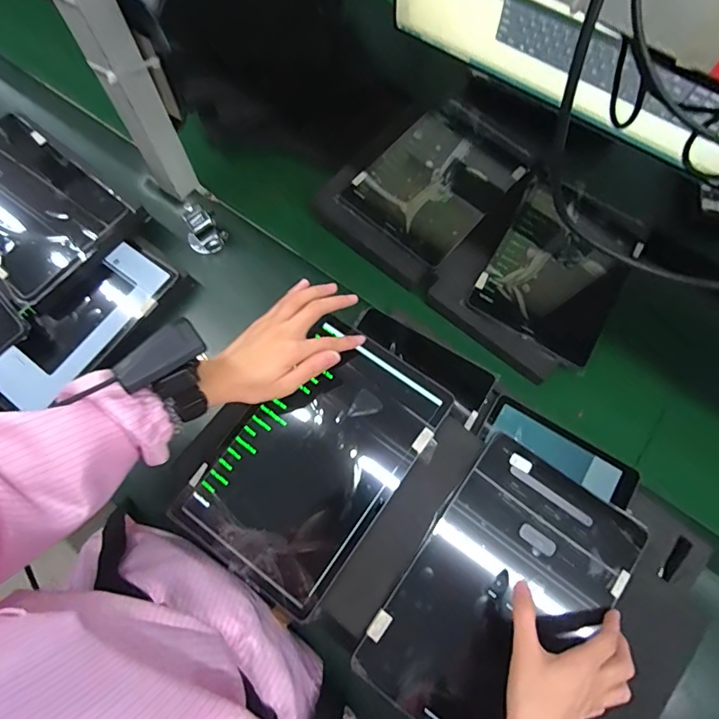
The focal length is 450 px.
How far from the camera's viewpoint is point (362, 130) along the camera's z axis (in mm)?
737

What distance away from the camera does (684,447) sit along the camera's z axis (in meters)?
0.783

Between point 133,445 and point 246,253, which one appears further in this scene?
point 246,253

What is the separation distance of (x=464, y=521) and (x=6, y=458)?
36.5cm

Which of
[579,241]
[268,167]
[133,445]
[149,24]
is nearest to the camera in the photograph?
[133,445]

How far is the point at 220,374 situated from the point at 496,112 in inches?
23.80

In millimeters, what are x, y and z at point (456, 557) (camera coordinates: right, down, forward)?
(87, 180, 407)

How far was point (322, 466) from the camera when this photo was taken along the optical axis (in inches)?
16.96

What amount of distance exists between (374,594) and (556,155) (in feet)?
2.010

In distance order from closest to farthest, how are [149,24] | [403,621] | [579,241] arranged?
[403,621] → [149,24] → [579,241]

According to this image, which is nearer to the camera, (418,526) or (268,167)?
(418,526)

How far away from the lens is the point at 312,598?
398mm

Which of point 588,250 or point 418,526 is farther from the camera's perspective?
point 588,250

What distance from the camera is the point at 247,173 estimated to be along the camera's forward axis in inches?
27.14

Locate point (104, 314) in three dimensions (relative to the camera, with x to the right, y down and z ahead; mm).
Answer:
(-312, -55, 547)

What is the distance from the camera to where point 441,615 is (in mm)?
397

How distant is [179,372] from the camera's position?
1.117 feet

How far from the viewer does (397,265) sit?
22.77 inches

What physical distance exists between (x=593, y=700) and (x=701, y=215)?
0.600 metres

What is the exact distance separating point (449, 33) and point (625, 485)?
581 mm

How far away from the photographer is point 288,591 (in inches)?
15.74

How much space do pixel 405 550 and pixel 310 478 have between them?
109 mm

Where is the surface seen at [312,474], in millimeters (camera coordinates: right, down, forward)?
(-45, 110, 429)
